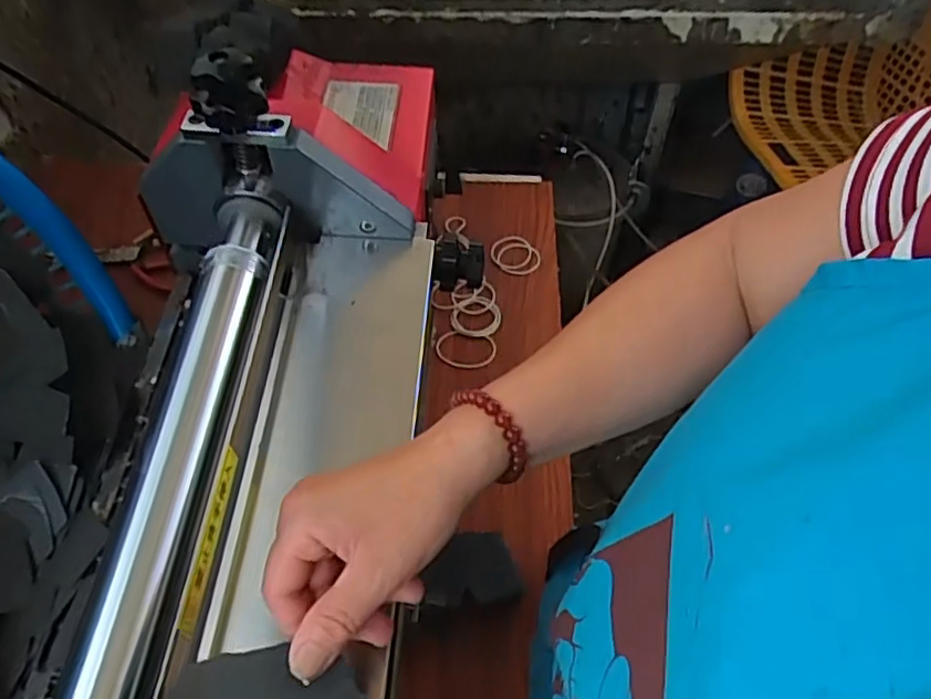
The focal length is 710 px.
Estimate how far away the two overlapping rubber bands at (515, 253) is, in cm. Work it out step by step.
Edge pixels: (489, 255), (541, 255)
Physical span: about 5.9 cm
Span in the image = 541 - 489 = 52 px
Distance = focal length * physical span / span in the image = 710 * 5.9 / 52 = 80.6 cm
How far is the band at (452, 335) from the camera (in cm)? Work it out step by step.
Edge pixels: (433, 347), (496, 356)
Physical span: about 6.5 cm
Span in the image = sqrt((496 - 433)^2 + (356 - 347)^2) = 64 px
Distance = focal length * physical span / span in the image = 710 * 6.5 / 64 = 72.1 cm
